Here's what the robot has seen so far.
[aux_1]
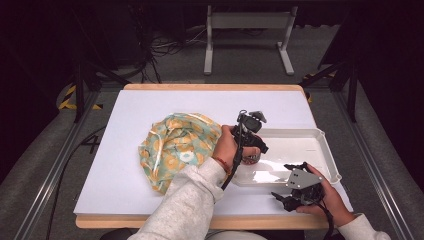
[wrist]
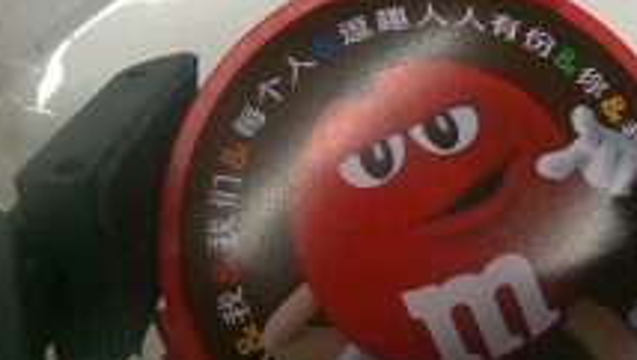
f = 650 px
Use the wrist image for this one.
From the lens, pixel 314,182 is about 8 centimetres away.
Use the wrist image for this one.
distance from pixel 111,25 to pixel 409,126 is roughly 11 centimetres
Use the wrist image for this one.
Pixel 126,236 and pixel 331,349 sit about 3 centimetres from each other.
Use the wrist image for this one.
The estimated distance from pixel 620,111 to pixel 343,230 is 4 centimetres.
